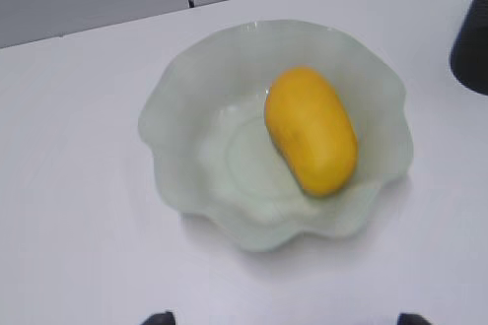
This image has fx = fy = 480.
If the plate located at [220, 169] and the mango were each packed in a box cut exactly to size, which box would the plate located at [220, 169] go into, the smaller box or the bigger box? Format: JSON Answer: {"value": "the bigger box"}
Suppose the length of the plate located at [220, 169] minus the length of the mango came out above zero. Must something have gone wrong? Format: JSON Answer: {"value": "no"}
